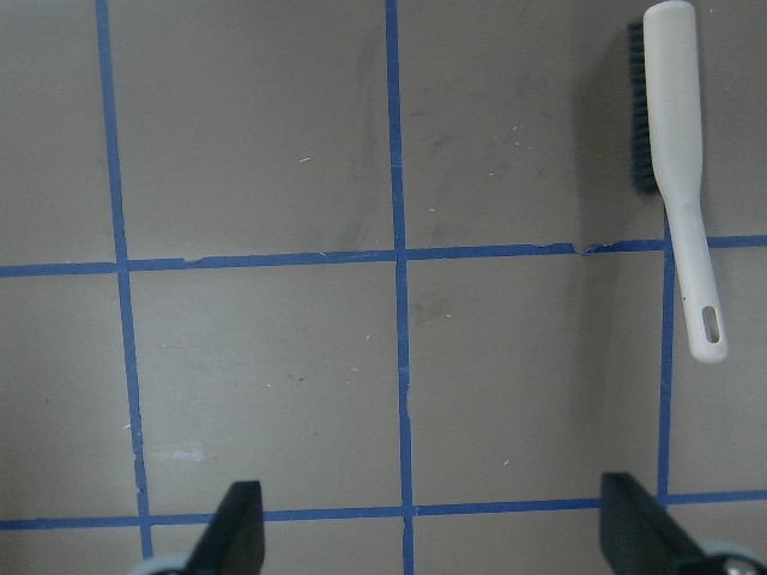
the brush handle located at (707, 336) long side - 0.124 meters
camera range to the brush handle located at (707, 336) - 0.416 meters
